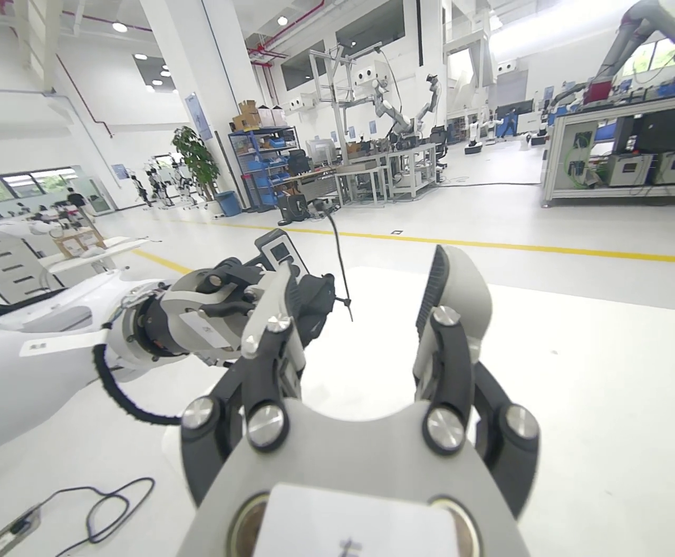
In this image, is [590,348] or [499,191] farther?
[499,191]

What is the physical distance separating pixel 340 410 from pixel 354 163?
4398 mm

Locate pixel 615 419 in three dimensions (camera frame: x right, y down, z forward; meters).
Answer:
(0.321, 0.198, 0.292)

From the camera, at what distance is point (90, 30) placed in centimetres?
462.3

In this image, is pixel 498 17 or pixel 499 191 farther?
pixel 498 17

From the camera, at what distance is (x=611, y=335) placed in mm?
397

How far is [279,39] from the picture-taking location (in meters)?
5.808

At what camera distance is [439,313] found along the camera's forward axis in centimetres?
8.4

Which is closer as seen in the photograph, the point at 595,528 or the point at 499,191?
the point at 595,528

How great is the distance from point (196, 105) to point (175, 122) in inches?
95.69

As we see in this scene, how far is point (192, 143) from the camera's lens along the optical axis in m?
4.617

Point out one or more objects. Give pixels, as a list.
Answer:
- thin black zip tie (341, 262)
- black cable (104, 502)

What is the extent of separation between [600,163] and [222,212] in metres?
6.246

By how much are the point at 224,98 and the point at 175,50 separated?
2.931ft

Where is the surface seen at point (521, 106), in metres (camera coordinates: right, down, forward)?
(3.550, -3.351, 5.108)

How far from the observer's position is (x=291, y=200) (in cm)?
402.1

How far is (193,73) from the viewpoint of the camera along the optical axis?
4093mm

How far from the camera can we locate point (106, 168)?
17.959 feet
